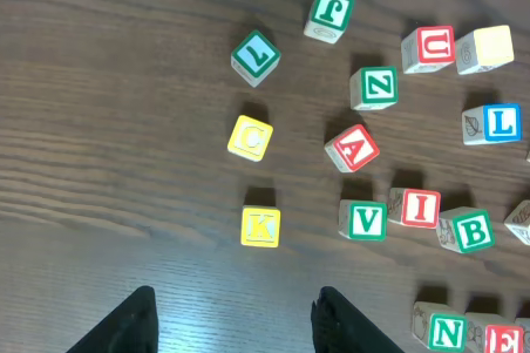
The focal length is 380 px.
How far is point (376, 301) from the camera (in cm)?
33.5
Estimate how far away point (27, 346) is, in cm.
33.4
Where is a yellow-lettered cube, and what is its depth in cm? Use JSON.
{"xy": [251, 133], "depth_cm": 30.7}
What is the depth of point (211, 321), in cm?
33.5
